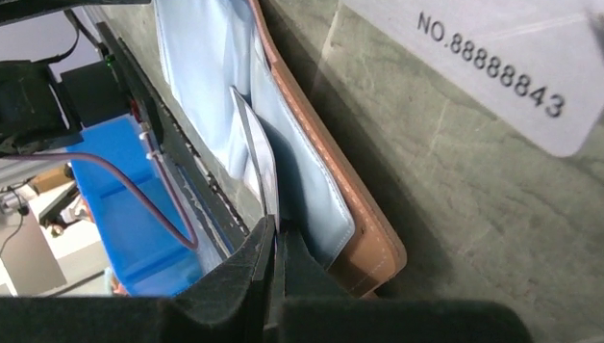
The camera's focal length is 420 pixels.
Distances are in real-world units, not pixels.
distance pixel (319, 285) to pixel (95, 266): 3.531 m
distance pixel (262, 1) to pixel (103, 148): 0.635 m
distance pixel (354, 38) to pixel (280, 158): 0.050 m
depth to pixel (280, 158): 0.128 m
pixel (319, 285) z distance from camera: 0.085 m
